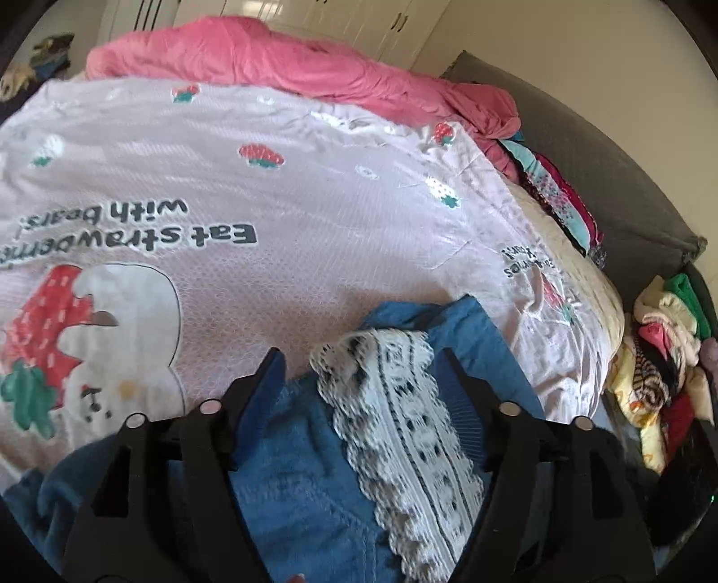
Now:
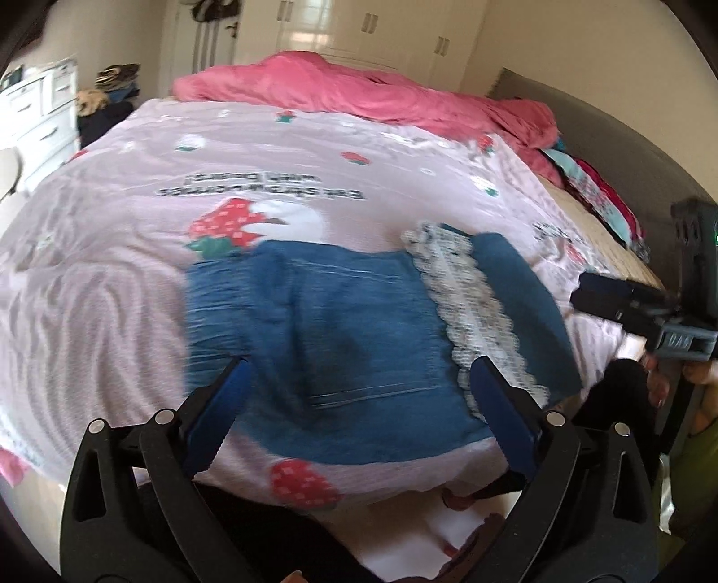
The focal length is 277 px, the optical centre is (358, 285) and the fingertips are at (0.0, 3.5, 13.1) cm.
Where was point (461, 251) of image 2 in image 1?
[415, 375]
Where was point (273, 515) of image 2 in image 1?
out of view
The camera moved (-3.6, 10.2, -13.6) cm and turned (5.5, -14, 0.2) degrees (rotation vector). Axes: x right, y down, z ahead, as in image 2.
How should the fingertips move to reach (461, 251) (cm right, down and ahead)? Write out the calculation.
Same point in image 1: (415, 375)
Lens distortion: small
Without the rotation = (415, 375) rotated by (-5.5, 14, -0.2) degrees = (495, 415)
Parallax in y = 415 - 251 = 164 px
Pixels from centre = 415 - 285 = 130 px
Depth = (focal length * move down - pixels from centre * move ahead) / parallax = (277 * 10.2 - 130 * (-13.6)) / 164 = (2825.4 - (-1768)) / 164 = 4593.4 / 164 = 28.0 cm
Right of the camera ≈ 11.0 cm
Down from the camera ≈ -3.6 cm
From the fingertips = (right, down, depth) - fingertips = (11.0, -3.6, 28.0) - (0.0, 3.5, 13.1) = (11.0, -7.1, 14.9) cm
Is that point where the fingertips would close? no
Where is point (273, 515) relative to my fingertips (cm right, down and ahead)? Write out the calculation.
Same point in image 1: out of view, so can't triangulate
Estimated depth ≈ 12.0 cm
Right of the camera ≈ -5.3 cm
Down from the camera ≈ 14.1 cm
From the fingertips = (right, down, depth) - fingertips = (-5.3, 14.1, 12.0) - (0.0, 3.5, 13.1) = (-5.3, 10.6, -1.1) cm
Is that point where the fingertips would close? no
